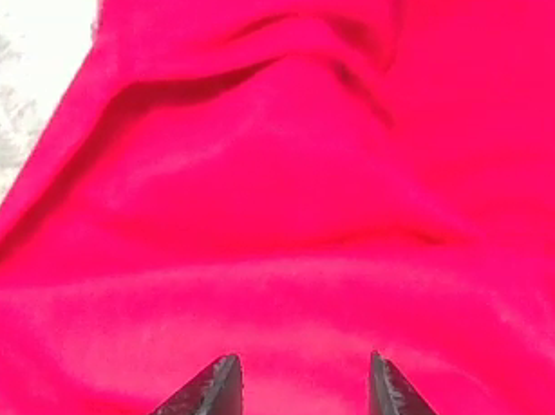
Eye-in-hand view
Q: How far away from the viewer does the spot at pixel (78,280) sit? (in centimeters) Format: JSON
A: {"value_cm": 28.0}
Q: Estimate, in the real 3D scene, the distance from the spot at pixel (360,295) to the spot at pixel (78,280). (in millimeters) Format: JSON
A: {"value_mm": 110}
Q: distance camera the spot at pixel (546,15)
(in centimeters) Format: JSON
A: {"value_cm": 29.7}
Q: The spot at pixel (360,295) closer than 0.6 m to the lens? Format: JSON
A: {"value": true}
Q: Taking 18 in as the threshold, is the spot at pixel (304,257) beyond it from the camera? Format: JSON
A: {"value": false}
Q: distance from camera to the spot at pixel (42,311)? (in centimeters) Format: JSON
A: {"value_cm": 27.5}
